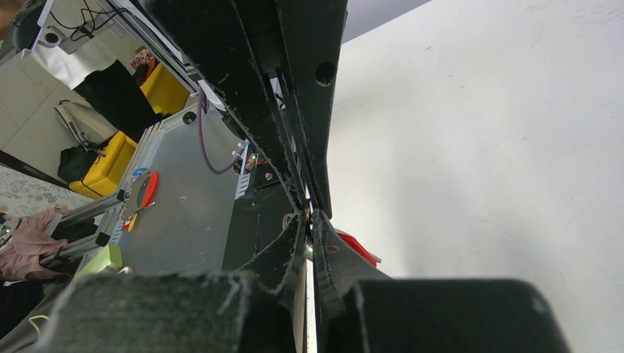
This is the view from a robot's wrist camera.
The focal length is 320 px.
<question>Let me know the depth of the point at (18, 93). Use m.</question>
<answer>2.198 meters</answer>
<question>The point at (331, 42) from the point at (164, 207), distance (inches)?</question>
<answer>27.4 inches</answer>
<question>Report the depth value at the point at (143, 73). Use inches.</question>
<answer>119.1 inches</answer>
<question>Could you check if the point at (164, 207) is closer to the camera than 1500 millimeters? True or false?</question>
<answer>true</answer>
